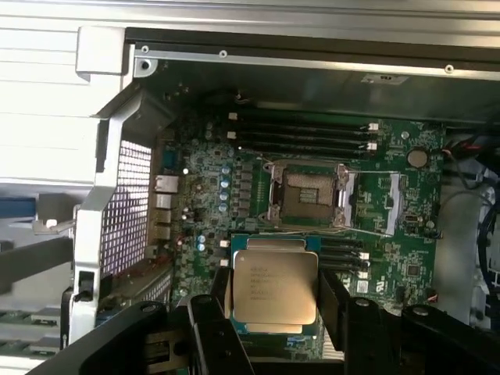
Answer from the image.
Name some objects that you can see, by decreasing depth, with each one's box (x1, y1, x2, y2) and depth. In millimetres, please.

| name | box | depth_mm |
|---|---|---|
| silver CPU socket | [264, 160, 337, 229] | 344 |
| black RAM slot | [238, 114, 369, 132] | 344 |
| black RAM slot | [238, 134, 367, 151] | 343 |
| black RAM slot | [230, 124, 373, 141] | 342 |
| green computer motherboard | [161, 108, 445, 359] | 342 |
| black RAM slot | [241, 145, 370, 159] | 341 |
| black RAM slot | [321, 237, 364, 249] | 341 |
| black RAM slot | [319, 253, 361, 265] | 341 |
| black RAM slot | [321, 245, 362, 253] | 340 |
| black RAM slot | [321, 247, 359, 256] | 340 |
| black RAM slot | [319, 262, 361, 272] | 340 |
| black RAM slot | [319, 259, 369, 271] | 336 |

